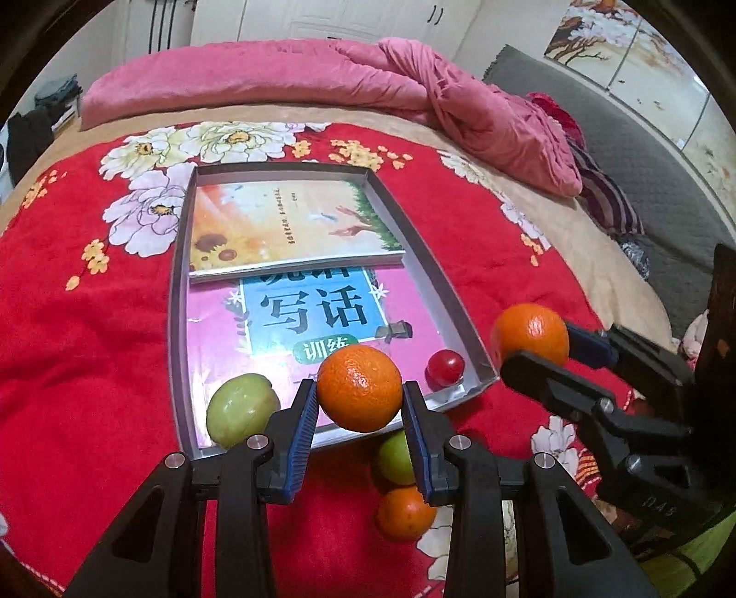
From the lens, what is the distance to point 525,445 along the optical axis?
207mm

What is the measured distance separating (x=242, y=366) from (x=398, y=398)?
0.124 metres

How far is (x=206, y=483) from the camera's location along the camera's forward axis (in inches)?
2.41

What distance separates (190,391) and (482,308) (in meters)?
0.283

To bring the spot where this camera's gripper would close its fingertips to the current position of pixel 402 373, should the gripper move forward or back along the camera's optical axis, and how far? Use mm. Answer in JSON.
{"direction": "forward", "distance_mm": 90}

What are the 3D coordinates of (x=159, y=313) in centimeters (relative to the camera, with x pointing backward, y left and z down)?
(-18.3, 16.0, -0.2)

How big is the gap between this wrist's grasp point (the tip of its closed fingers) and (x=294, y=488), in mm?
65

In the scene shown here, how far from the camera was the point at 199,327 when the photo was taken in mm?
190

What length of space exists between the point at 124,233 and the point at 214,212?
10.1 cm

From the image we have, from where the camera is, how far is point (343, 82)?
1.686ft

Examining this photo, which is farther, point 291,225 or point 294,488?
point 291,225

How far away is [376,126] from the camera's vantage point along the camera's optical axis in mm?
533

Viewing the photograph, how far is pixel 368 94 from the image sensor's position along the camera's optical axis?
55.7 cm

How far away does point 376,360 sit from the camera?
0.114m

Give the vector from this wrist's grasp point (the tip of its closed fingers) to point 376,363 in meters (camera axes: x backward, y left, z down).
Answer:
(0.017, -0.006, -0.015)

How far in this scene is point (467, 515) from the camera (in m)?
0.051

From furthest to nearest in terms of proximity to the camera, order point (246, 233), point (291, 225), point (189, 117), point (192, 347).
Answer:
point (189, 117), point (291, 225), point (246, 233), point (192, 347)

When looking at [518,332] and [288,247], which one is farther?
[288,247]

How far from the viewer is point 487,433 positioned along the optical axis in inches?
8.35

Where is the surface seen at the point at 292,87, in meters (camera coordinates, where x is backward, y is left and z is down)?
(-0.474, 0.157, -0.513)

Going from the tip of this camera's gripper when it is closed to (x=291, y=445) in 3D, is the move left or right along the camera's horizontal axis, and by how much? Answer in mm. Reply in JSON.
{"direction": "left", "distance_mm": 22}

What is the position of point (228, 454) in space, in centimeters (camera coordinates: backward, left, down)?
(-7.0, 4.0, 4.1)

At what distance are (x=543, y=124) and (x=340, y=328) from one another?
1.237 m

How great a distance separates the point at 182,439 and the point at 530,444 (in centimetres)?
27.1

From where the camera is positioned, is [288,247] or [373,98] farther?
[373,98]

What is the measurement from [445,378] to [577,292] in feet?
1.100

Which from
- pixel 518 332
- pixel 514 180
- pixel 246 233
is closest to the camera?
pixel 518 332
